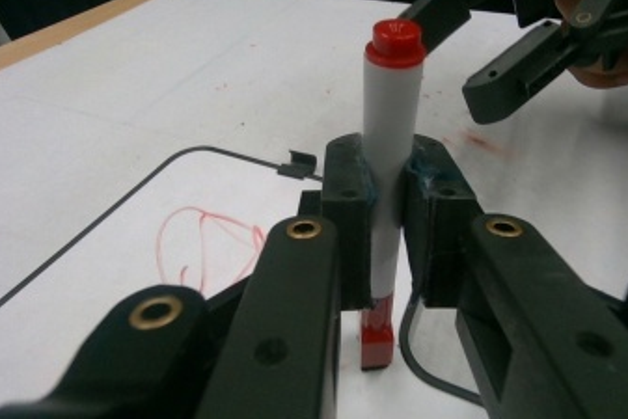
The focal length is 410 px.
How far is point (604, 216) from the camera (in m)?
0.21
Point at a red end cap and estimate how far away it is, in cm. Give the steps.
Location: (395, 51)
Opposite edges: (395, 19), (395, 67)
Span in pixels = 67 − 19 = 48 px
Real span ≈ 1.0 cm
Depth = focal length × real span / span in pixels = 410 × 1.0 / 48 = 8.5 cm
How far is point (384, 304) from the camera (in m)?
0.11
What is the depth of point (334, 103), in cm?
28.7
